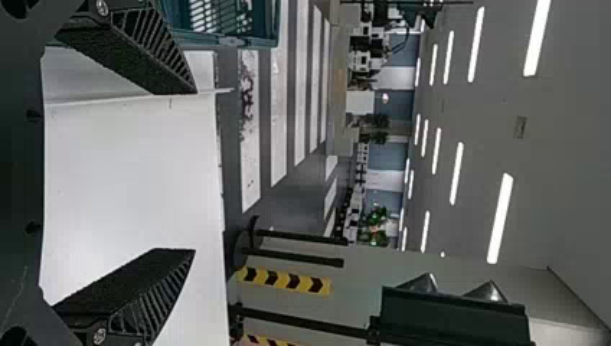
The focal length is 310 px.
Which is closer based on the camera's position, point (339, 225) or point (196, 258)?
point (196, 258)

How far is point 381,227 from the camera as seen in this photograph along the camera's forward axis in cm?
1078.2

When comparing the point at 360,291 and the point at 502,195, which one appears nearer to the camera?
the point at 360,291

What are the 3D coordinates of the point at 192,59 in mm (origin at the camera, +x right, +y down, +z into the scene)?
(-199, -196, 546)

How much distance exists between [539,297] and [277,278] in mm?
2060

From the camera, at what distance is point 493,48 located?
15.520ft

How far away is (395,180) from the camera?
44.608 ft

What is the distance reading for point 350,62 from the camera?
8672 millimetres

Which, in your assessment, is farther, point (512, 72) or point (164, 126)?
point (512, 72)

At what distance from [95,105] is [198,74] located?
9.18 inches

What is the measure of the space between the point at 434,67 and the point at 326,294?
9115mm

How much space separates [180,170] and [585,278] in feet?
10.027

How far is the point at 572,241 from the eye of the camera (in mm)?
2522

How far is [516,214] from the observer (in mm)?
3509

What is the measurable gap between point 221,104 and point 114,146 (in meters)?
1.860

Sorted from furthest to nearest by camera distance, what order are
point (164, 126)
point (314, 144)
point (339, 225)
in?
point (339, 225), point (314, 144), point (164, 126)

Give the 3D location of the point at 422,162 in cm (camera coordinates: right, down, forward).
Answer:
(380.4, -30.5, 1012.6)

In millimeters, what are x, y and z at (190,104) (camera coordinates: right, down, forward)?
(-202, -118, 548)

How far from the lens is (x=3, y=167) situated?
116mm

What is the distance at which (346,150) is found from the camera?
268.19 inches

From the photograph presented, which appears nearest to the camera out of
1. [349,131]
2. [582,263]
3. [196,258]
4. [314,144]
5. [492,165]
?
[196,258]

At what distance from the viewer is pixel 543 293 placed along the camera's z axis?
2.451 m

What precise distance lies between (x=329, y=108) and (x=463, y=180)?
9.744ft
